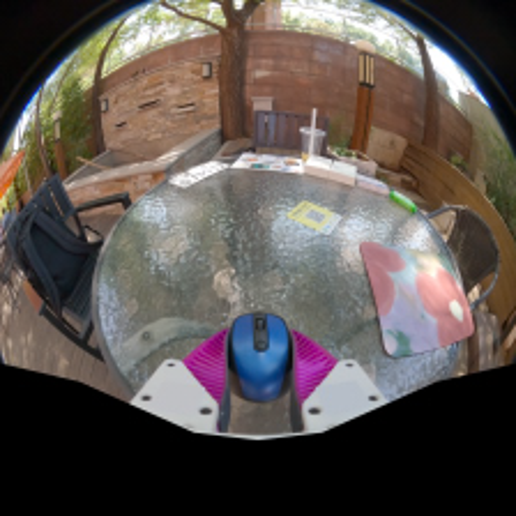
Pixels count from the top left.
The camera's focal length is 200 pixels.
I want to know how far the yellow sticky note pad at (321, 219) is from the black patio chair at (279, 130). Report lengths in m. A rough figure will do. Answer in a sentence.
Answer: It comes to 1.03 m.
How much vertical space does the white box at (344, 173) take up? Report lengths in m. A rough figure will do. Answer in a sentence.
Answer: It stands 0.03 m high.
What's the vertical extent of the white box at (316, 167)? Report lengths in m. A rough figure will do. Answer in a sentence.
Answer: It stands 0.03 m high.
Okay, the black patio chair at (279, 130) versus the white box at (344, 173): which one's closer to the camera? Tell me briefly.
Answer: the white box
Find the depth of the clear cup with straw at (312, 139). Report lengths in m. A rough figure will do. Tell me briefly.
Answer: Estimated at 0.54 m.
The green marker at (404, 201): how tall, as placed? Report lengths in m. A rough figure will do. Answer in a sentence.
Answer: I'd say 0.02 m.
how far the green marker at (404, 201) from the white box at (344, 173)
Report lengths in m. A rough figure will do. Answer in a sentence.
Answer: The distance is about 0.19 m.
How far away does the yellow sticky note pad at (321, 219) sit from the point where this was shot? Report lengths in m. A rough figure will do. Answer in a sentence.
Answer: It's roughly 0.36 m from the lens.
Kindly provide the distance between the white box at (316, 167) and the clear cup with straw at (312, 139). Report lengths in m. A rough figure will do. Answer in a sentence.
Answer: I'd say 0.13 m.
